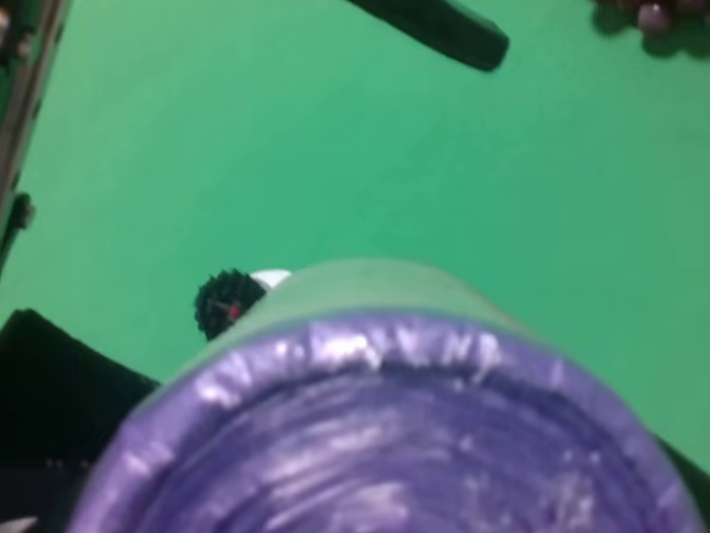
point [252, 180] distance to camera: 44.0cm.
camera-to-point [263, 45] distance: 45.2cm.
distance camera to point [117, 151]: 46.2cm.
